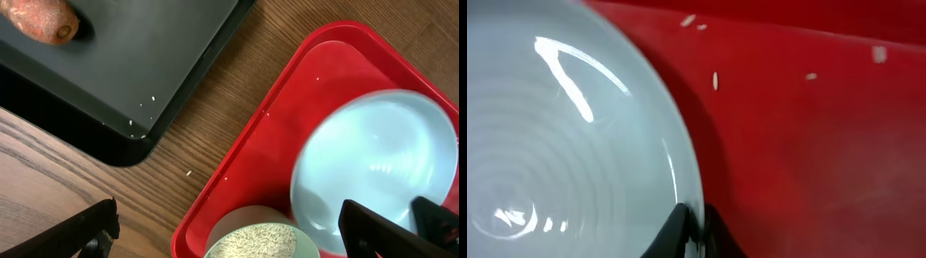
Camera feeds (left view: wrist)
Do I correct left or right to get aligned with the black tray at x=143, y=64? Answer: The black tray at x=143, y=64? left.
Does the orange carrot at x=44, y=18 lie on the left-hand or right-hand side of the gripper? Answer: It's left for the orange carrot at x=44, y=18.
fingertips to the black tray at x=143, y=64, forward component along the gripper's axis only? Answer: Close to 5.1 in.
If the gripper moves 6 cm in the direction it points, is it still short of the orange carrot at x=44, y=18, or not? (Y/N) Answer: Y
